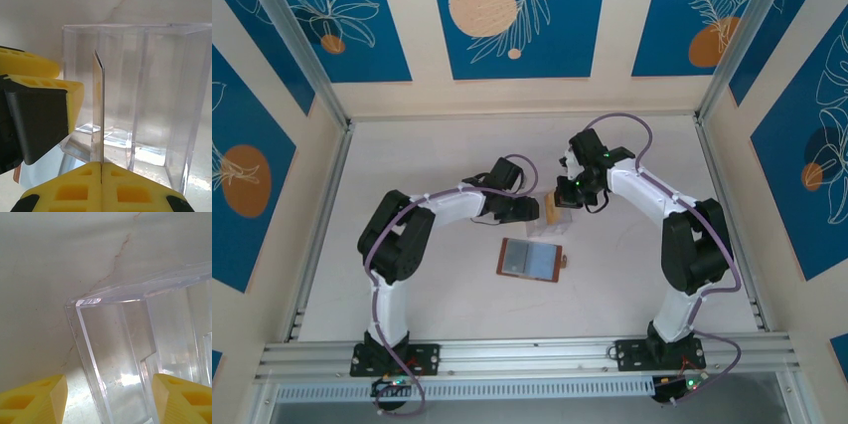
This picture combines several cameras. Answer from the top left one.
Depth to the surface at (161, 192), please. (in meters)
~0.067 m
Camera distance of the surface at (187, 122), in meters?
~0.169 m
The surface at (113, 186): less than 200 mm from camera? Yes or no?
yes
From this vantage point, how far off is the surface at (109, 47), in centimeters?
~18.2 cm
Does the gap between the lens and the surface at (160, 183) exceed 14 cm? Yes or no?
yes
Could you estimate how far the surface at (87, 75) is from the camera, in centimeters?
~19.7 cm
